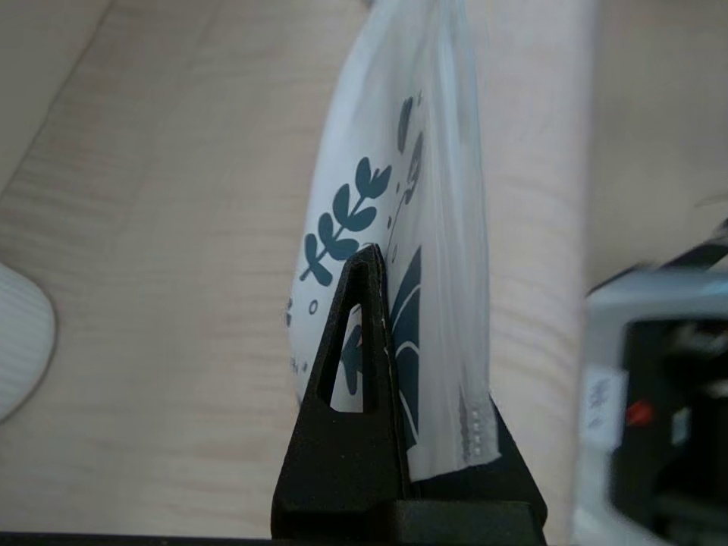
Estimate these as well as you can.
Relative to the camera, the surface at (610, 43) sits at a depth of 127.1 cm.
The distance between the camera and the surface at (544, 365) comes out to 21.9 cm.
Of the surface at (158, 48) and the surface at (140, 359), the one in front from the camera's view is the surface at (140, 359).
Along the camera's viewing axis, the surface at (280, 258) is 25.9 cm out.
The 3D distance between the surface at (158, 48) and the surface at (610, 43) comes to 126.9 cm.
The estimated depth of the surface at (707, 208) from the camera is 105.7 cm.
